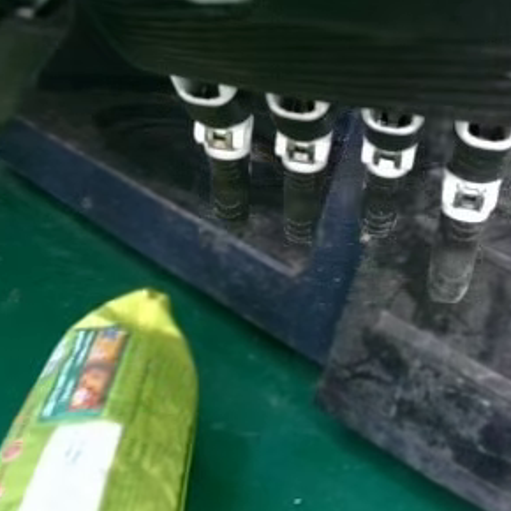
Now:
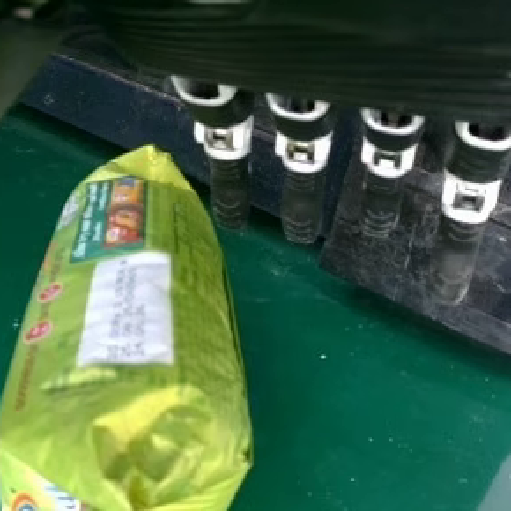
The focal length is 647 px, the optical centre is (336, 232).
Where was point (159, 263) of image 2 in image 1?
[108, 437]
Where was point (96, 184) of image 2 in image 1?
[84, 331]
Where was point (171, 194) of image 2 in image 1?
[151, 347]
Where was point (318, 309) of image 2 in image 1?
[306, 446]
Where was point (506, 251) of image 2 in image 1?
[490, 412]
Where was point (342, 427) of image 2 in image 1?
out of view
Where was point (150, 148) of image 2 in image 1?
[146, 293]
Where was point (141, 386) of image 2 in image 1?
out of view
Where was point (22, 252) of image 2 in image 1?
[31, 370]
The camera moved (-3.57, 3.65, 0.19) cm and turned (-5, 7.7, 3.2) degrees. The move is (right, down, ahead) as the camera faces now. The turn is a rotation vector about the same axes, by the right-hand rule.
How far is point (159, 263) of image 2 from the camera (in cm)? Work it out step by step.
Same point in image 1: (108, 437)
Lens distortion: too large to triangulate
Depth by eye ≈ 15.2 cm
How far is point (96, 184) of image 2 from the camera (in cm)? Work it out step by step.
Same point in image 1: (84, 331)
Lens distortion: too large to triangulate
Depth by eye ≈ 19.6 cm
